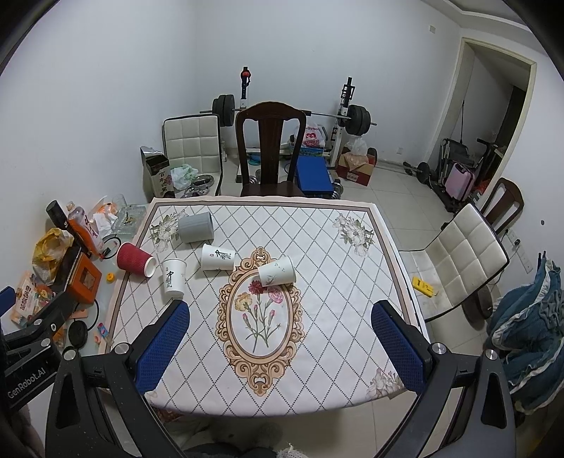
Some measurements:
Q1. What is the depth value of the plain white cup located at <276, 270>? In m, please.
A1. 0.548 m

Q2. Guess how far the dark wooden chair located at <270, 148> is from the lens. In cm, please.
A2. 127.9 cm

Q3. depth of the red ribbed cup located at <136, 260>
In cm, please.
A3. 51.7 cm

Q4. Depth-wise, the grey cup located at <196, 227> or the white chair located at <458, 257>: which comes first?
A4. The grey cup

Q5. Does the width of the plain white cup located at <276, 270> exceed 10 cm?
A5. No

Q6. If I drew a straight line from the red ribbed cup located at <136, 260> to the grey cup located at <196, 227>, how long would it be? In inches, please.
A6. 8.2 in

